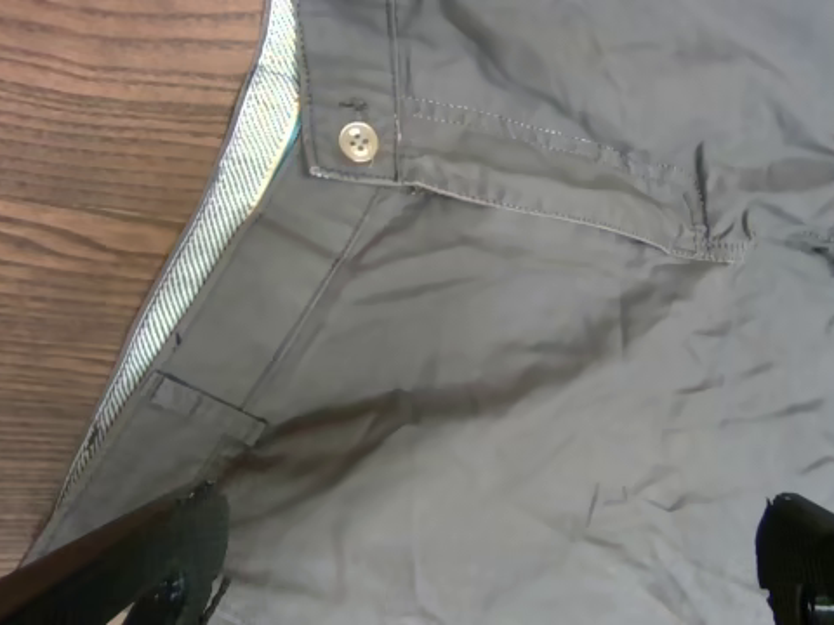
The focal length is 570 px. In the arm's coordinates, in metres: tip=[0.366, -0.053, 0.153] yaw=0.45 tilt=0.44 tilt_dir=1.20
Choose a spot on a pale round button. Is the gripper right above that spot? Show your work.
Pale round button: pixel (353, 143)
Where the gripper would land: (376, 336)
Gap right in the picture ≈ -0.007 m
Gap up in the picture ≈ 0.079 m
Picture right, in the arm's axes = (cos(yaw), sin(yaw)) = (cos(0.45), sin(0.45)) = (0.900, 0.435)
Picture up, in the arm's axes = (-sin(yaw), cos(yaw)) = (-0.435, 0.900)
Move = gap right × picture right + gap up × picture up = -0.007 × (0.900, 0.435) + 0.079 × (-0.435, 0.900) = (-0.041, 0.068) m
Goal = tip + move = (0.366, -0.053) + (-0.041, 0.068) = (0.325, 0.015) m
Distance to move = √((-0.041)² + 0.068²) = 0.079 m
Lined up (within 0.02 m)? 0.079 ≥ 0.02, so no
